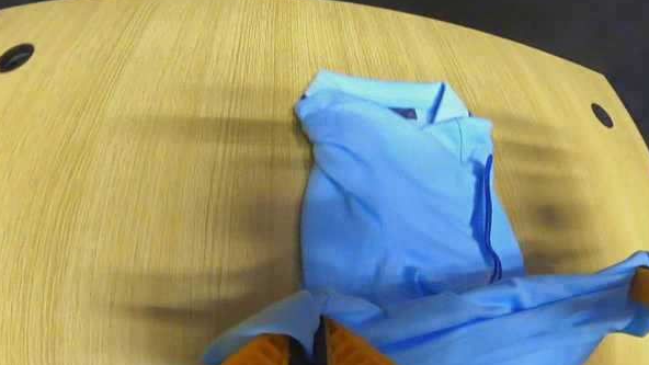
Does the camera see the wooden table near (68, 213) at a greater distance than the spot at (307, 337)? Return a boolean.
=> True
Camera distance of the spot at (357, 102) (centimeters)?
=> 30.8 centimeters
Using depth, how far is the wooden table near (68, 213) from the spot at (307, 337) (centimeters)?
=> 22.0 centimeters
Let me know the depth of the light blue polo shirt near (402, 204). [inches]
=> 10.6 inches
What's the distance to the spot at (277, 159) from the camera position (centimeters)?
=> 28.7 centimeters
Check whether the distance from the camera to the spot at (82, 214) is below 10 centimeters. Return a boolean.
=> False
